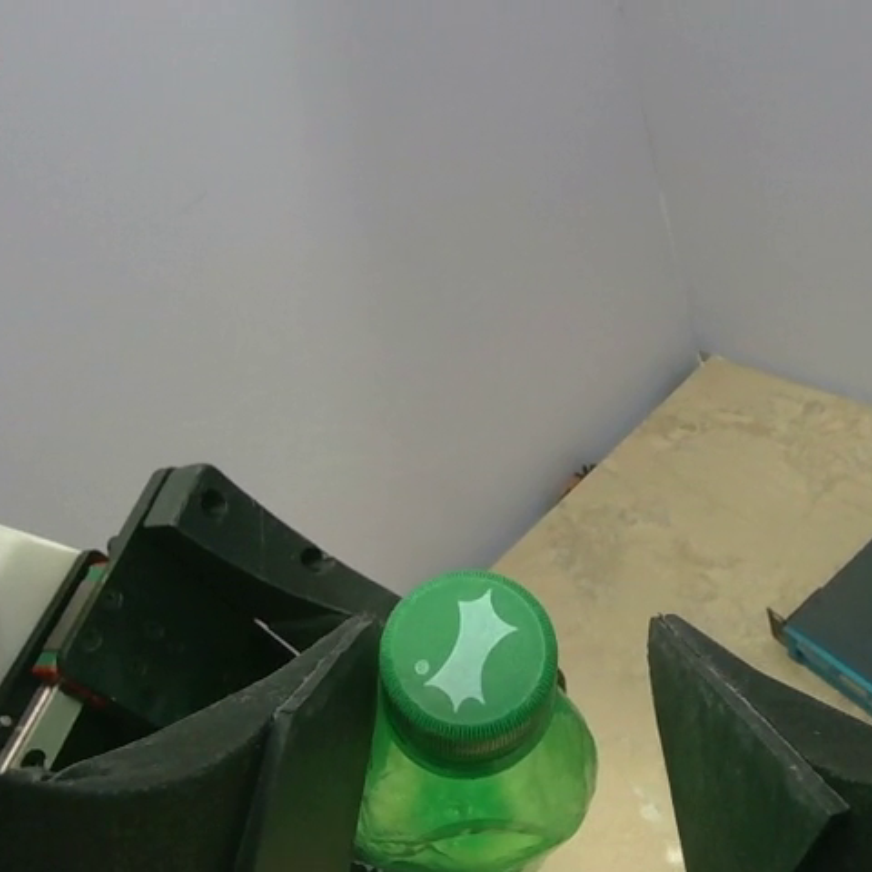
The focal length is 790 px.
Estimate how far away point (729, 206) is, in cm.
76.5
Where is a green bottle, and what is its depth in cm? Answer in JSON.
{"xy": [482, 767], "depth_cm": 13.9}
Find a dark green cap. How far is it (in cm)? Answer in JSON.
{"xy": [465, 649], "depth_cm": 13.2}
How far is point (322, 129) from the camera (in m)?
0.58
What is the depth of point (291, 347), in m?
0.63
